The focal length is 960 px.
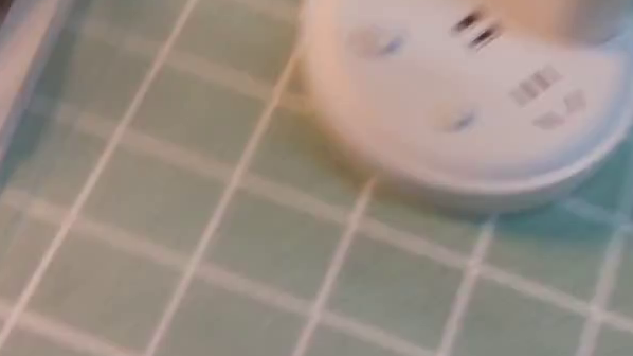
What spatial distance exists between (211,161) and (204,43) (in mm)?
52

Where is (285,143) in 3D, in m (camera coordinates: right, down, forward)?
(-0.012, -0.013, 0.376)

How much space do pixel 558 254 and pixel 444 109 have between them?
71 millimetres

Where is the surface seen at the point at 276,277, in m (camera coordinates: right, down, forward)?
(-0.014, 0.036, 0.355)

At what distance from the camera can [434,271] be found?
0.35 meters

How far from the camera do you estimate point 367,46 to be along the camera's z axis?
14.04 inches

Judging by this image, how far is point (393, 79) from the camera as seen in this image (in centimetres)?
35.1

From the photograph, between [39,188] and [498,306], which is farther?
[39,188]

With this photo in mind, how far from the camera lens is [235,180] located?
371mm

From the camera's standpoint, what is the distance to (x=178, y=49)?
394 mm

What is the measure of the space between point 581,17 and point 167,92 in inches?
6.36

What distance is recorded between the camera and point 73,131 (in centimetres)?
38.0

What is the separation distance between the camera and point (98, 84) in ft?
1.27

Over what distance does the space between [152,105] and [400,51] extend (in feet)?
0.33

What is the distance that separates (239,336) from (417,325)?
0.06m

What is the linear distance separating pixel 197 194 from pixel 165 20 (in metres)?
0.08

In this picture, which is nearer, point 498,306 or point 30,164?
point 498,306

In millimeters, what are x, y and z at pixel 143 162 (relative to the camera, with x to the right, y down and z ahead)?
(-64, -6, 375)

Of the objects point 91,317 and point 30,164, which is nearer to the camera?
point 91,317

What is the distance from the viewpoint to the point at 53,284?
35.7 cm

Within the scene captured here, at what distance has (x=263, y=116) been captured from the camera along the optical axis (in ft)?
1.25
